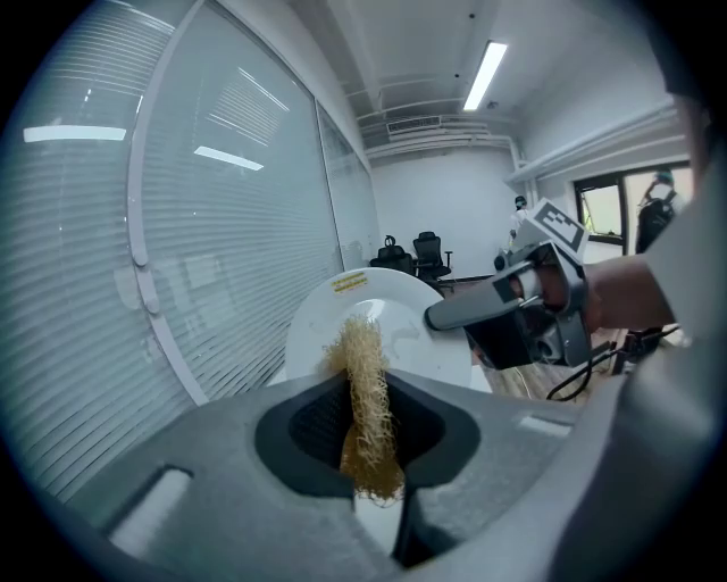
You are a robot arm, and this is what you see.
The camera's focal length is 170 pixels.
i need the depth for the scrubber at (366, 382)
Answer in metres. Just the number. 0.09
Using depth, how far is the surface at (350, 139) from the surface at (458, 213)? Answer in metres. Just the number. 2.31
Camera-to-plate at (398, 309) range? Answer in metres. Just the number. 0.15
